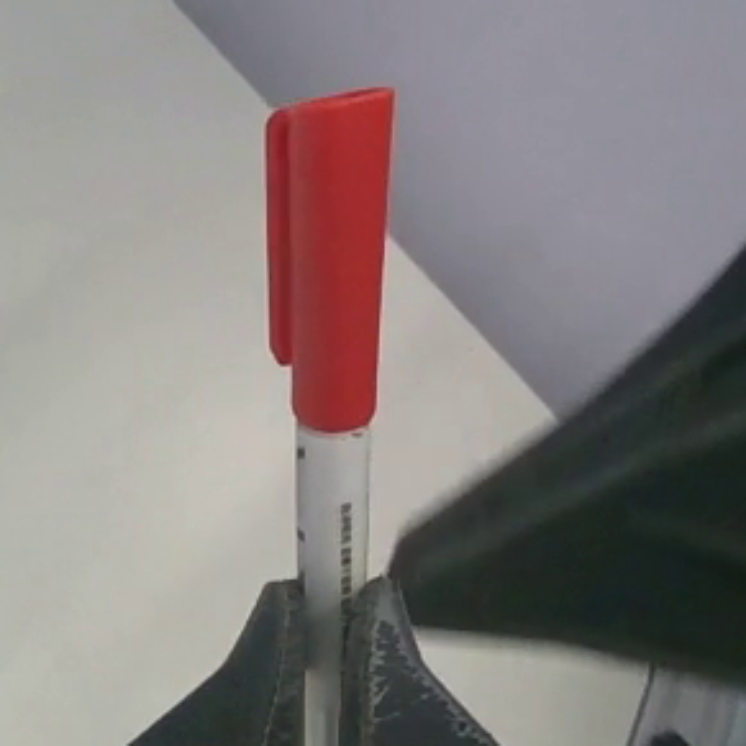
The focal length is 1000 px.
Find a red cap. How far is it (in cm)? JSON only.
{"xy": [324, 144], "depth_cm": 10.5}
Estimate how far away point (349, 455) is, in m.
0.13
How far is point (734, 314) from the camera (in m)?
0.16
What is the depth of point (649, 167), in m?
0.60
